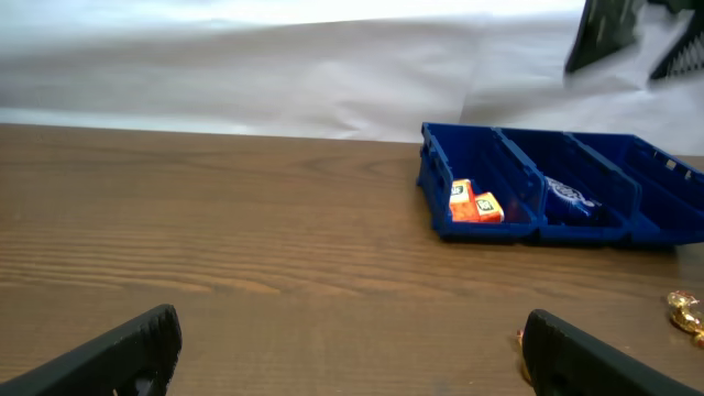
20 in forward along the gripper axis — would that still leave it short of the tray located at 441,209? no
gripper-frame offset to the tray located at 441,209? right: 3 in, down: 4 in, forward: 11 in
